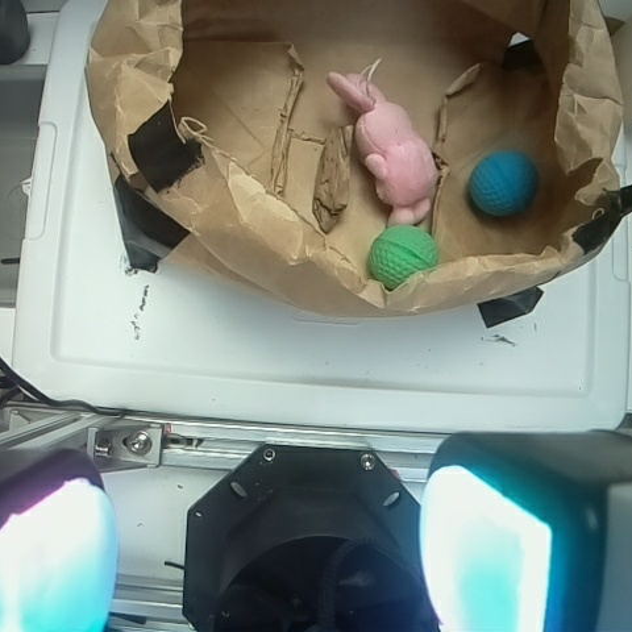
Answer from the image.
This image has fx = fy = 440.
width of the wood chip?
1. 20 mm
2. 176 mm
3. 41 mm
4. 85 mm
1.
Please estimate the real-world length of the wood chip, taking its longest visible dimension.
1. 102 mm
2. 27 mm
3. 65 mm
4. 42 mm
3.
Who's farther from the camera here, the wood chip or the bag?
1. the wood chip
2. the bag
1.
If I drew a straight line from the wood chip at (332, 186) to the bag at (248, 210), how long would it be?
1. 124 mm
2. 67 mm
1.
